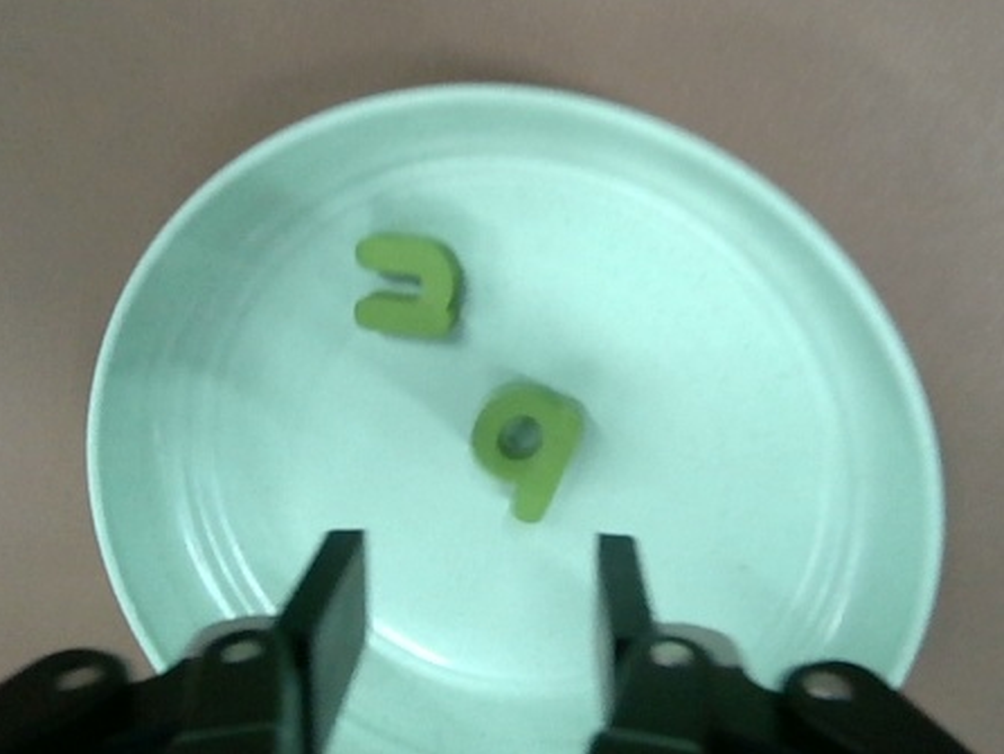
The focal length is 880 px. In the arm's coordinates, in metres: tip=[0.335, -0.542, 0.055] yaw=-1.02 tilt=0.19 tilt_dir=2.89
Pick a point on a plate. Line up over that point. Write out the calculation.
Plate: pixel (750, 381)
Spot straight below the gripper: (519, 489)
Gap right in the image ≈ 0.055 m
Gap up in the image ≈ 0.027 m
Image right, in the arm's axes = (cos(yaw), sin(yaw)) = (cos(-1.02), sin(-1.02)) = (0.523, -0.852)
Image up, in the arm's axes = (-sin(yaw), cos(yaw)) = (0.852, 0.523)
Move = gap right · image right + gap up · image up = 0.055 · (0.523, -0.852) + 0.027 · (0.852, 0.523) = (0.052, -0.033) m
Goal = tip + move = (0.335, -0.542) + (0.052, -0.033) = (0.387, -0.575) m
Distance to move = √(0.052² + (-0.033)²) = 0.062 m
Lined up before the move (within 0.02 m)? 0.062 ≥ 0.02, so no
